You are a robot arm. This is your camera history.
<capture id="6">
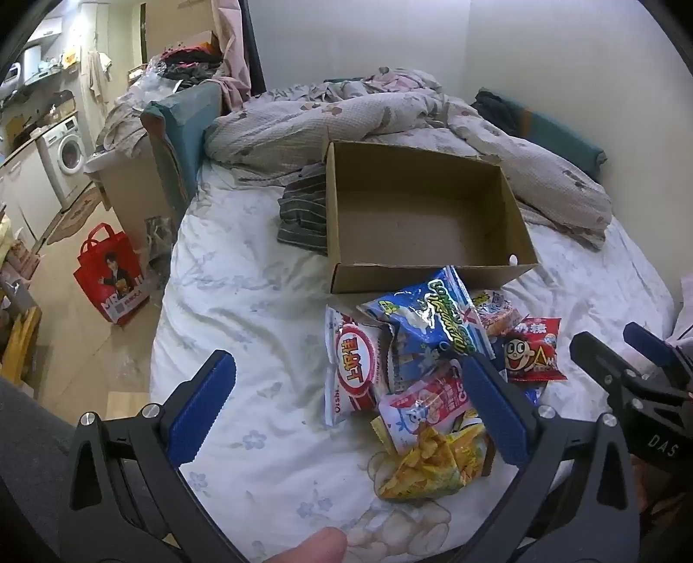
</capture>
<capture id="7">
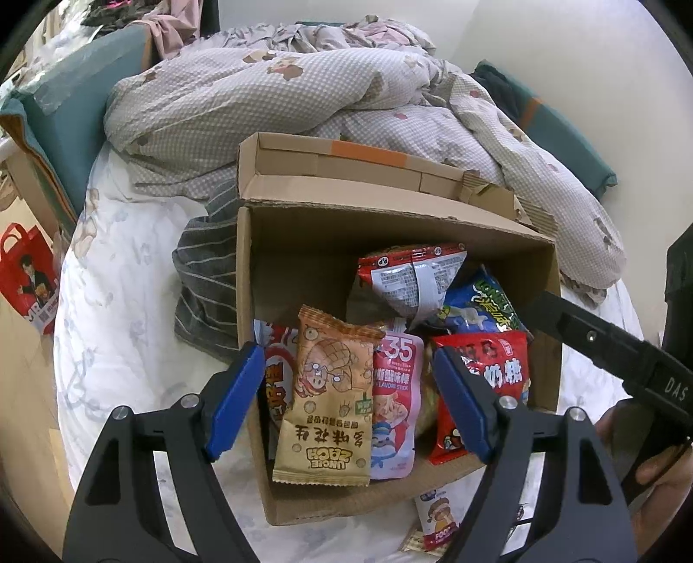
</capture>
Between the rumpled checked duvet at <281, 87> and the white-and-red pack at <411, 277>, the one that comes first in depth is the white-and-red pack.
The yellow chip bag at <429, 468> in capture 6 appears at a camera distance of 171 mm.
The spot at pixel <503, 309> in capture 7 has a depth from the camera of 228 mm.
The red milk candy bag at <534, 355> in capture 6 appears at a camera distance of 245 mm.
